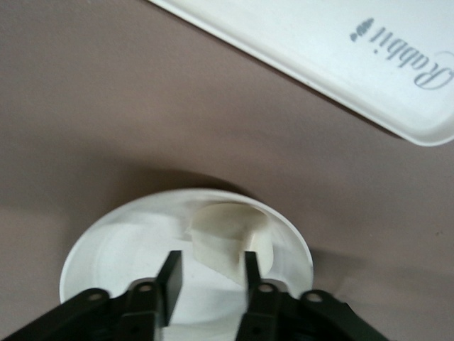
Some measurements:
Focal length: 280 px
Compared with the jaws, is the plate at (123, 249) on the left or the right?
left
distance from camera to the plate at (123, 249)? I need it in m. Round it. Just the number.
0.21
